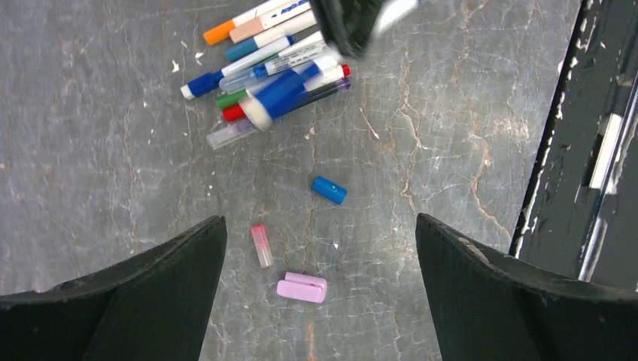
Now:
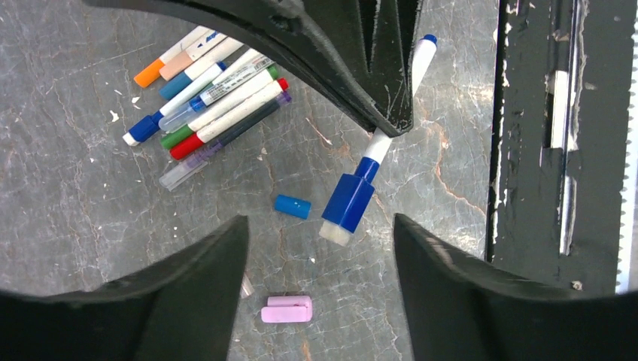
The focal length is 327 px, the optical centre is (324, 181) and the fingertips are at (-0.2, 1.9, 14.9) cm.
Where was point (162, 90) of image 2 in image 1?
[228, 51]
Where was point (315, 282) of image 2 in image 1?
[334, 267]
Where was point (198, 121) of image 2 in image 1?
[257, 88]
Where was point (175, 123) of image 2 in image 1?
[234, 86]
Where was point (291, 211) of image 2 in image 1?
[327, 194]
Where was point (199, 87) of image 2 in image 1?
[264, 56]
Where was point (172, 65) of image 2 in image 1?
[243, 29]
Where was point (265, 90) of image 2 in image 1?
[328, 72]
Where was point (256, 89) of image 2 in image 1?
[319, 69]
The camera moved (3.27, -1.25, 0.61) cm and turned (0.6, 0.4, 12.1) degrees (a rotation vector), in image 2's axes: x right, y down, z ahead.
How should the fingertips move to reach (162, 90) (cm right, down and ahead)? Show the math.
Same point in image 1: (228, 51)
Lens distortion: small
Corrected for the turn = (228, 51) rotated by (-0.6, -0.4, -12.1) degrees = (201, 78)
Shift in x = 201 - 162 = 39 px
Pixels from centre = 201 - 324 = -123 px
Depth = (focal length * move right - pixels from centre * move ahead) / shift = (327 * 3.27 - (-123) * 0.61) / 39 = (1069.29 - (-75.03)) / 39 = 1144.32 / 39 = 29.3 cm
Right of the camera: about -14.6 cm
Down from the camera: about -8.2 cm
Offset = (right, down, depth) - fingertips = (-14.6, -8.2, 29.3) - (-0.2, 1.9, 14.9) = (-14.4, -10.1, 14.4) cm
Would closing now pinch that exact spot? no
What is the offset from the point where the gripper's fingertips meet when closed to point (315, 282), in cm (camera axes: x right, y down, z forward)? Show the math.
Same point in image 1: (334, 267)
Lens distortion: small
Corrected for the turn = (334, 267) rotated by (-0.6, -0.4, -12.1) degrees = (350, 267)
Shift in x = 350 - 315 = 35 px
Pixels from centre = 350 - 324 = 26 px
Depth = (focal length * move right - pixels from centre * move ahead) / shift = (327 * 3.27 - 26 * 0.61) / 35 = (1069.29 - 15.86) / 35 = 1053.43 / 35 = 30.1 cm
Right of the camera = (x - centre x) * depth / focal length = (315 - 324) * 30.1 / 327 = -0.8 cm
Down from the camera = (y - centre y) * depth / focal length = (282 - 181) * 30.1 / 327 = 9.3 cm
Offset = (right, down, depth) - fingertips = (-0.8, 9.3, 30.1) - (-0.2, 1.9, 14.9) = (-0.6, 7.4, 15.2) cm
Would closing now pinch that exact spot? no
